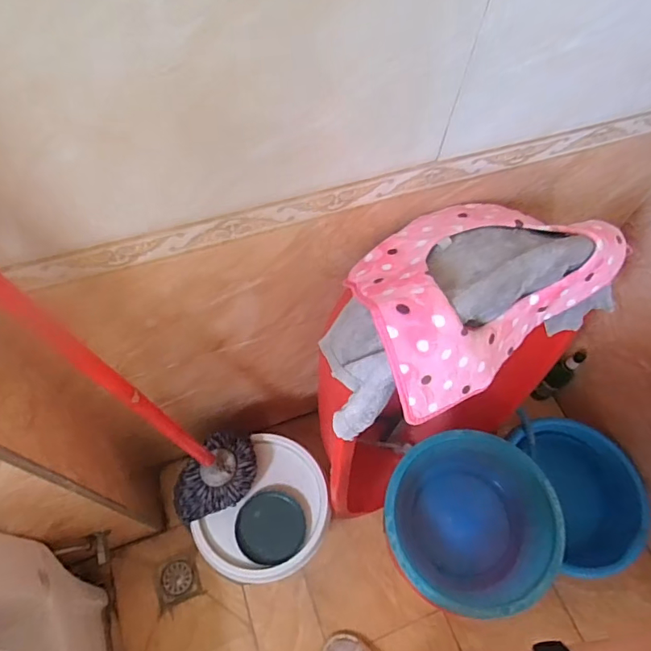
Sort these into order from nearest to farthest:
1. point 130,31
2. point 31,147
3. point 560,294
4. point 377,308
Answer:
1. point 130,31
2. point 31,147
3. point 377,308
4. point 560,294

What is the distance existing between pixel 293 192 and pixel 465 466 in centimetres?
77.6

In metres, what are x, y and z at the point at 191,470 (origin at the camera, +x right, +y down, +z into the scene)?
(-0.284, 0.306, 1.031)

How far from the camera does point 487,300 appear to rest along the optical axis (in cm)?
63.2

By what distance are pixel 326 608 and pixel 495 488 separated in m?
0.554

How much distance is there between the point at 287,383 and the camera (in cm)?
124.6

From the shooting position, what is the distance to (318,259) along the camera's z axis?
31.09 inches

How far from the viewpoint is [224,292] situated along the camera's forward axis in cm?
78.3

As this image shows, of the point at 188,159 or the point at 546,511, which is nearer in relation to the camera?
the point at 188,159

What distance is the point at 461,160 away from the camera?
0.717m

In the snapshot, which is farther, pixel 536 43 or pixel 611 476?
pixel 611 476

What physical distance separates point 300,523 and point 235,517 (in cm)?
13.8

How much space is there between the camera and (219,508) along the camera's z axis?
1.001 m

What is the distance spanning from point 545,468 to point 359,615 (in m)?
0.638

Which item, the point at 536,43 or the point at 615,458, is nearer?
the point at 536,43

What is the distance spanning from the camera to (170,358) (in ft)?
2.897

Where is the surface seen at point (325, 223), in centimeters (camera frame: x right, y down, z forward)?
(-0.1, -15.1, 72.1)

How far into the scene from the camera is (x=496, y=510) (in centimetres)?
107.9

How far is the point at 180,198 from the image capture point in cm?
57.2

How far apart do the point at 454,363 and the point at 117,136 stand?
474 mm

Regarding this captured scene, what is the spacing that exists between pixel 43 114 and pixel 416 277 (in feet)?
1.479

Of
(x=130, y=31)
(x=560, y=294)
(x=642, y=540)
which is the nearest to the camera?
(x=130, y=31)

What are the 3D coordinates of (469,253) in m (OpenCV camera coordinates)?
(0.204, -0.102, 0.693)
